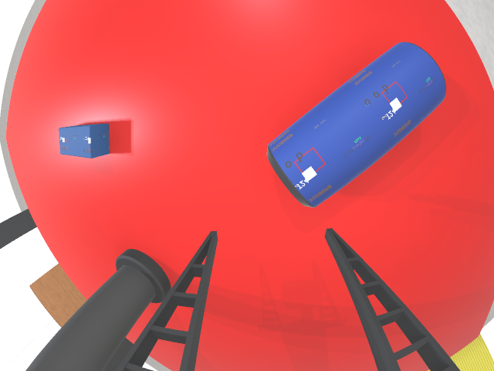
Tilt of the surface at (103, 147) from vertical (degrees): 0
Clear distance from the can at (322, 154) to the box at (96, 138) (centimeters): 18
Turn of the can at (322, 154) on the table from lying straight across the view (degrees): 41
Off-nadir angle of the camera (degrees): 21
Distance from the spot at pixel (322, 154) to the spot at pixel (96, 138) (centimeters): 22
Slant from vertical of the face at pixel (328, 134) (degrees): 65
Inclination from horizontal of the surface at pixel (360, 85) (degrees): 50
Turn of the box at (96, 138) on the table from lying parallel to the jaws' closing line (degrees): 6
